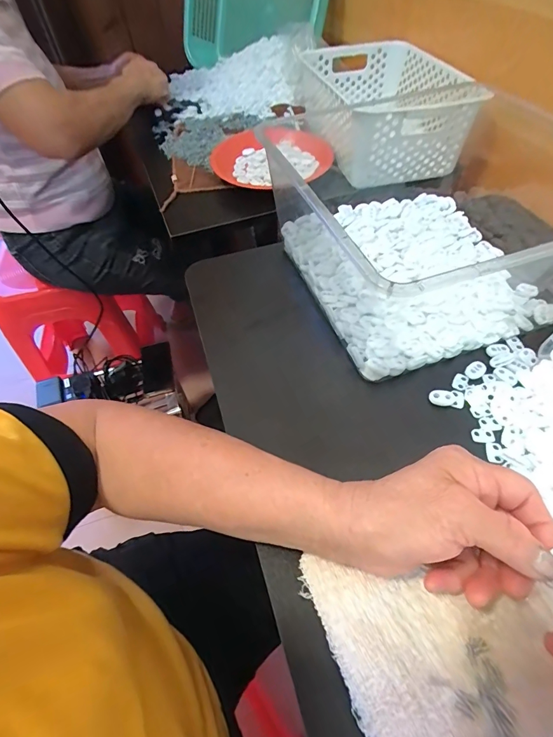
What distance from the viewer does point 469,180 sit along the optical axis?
2.076 ft

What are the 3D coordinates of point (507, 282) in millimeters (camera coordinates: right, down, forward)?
(269, -100, 431)

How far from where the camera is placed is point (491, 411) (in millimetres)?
338

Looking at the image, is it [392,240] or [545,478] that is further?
[392,240]

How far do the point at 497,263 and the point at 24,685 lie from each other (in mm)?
359

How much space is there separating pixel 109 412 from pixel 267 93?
0.872m

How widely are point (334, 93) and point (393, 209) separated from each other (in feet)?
1.363

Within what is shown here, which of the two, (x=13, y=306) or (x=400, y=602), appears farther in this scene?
(x=13, y=306)

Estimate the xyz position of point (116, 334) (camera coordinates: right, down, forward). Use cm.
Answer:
(-47.3, -10.1, 109.4)

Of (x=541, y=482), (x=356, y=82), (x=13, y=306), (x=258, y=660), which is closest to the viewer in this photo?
(x=541, y=482)

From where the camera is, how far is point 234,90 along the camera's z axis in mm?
866

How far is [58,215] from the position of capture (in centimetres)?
75.9

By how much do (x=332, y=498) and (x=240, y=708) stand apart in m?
0.385

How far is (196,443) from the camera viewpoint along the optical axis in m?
0.279

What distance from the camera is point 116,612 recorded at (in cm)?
25.7

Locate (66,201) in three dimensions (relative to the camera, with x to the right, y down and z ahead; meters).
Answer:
(-0.433, -0.345, 0.763)

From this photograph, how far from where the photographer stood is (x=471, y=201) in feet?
1.732

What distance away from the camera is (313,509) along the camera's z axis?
227mm

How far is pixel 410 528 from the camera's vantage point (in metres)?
0.202

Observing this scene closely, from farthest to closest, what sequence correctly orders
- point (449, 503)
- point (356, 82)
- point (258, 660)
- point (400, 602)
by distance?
point (356, 82)
point (258, 660)
point (400, 602)
point (449, 503)

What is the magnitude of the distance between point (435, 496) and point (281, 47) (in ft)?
3.626

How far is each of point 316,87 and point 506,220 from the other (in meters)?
0.483

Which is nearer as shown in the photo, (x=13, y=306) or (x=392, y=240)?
(x=392, y=240)
